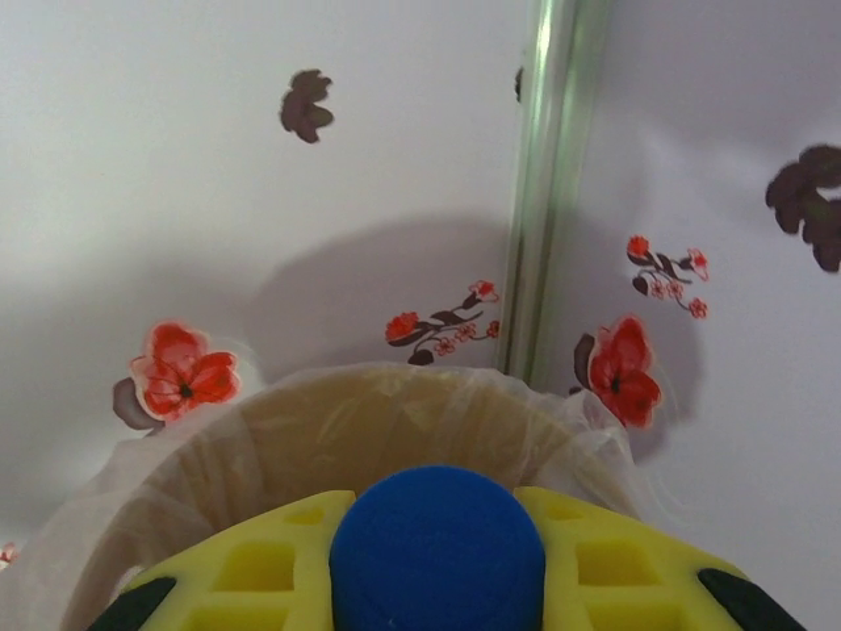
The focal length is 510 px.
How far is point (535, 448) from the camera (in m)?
0.25
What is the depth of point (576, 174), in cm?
37.0
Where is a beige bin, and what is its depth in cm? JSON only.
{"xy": [368, 414], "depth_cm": 28.3}
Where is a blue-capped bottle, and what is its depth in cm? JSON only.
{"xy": [436, 542], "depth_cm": 6.6}
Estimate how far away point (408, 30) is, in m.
0.31
